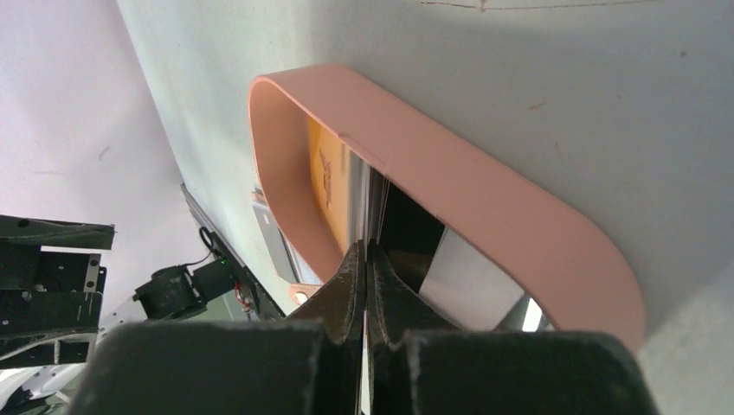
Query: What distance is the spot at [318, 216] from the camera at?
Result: 224 millimeters
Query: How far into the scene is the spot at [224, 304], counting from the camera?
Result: 1060 millimeters
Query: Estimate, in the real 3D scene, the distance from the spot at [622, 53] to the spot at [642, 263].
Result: 59 millimeters
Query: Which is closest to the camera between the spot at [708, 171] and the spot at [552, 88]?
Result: the spot at [708, 171]
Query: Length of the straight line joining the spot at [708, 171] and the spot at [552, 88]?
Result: 43 millimeters
